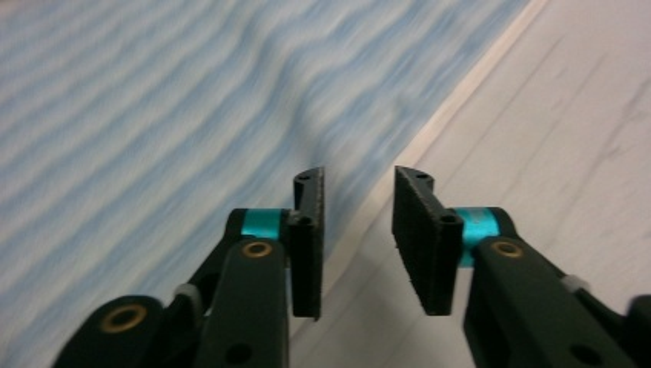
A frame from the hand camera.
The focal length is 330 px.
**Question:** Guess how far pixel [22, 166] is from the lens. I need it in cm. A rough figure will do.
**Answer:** 15 cm

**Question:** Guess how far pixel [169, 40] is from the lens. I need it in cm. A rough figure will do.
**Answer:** 18 cm

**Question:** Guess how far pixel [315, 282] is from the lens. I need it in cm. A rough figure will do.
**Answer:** 8 cm

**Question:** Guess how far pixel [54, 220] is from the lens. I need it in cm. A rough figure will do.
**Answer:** 14 cm

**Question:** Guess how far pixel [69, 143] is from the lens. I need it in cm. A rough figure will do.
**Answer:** 15 cm

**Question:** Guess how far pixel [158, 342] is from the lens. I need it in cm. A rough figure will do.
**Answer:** 5 cm

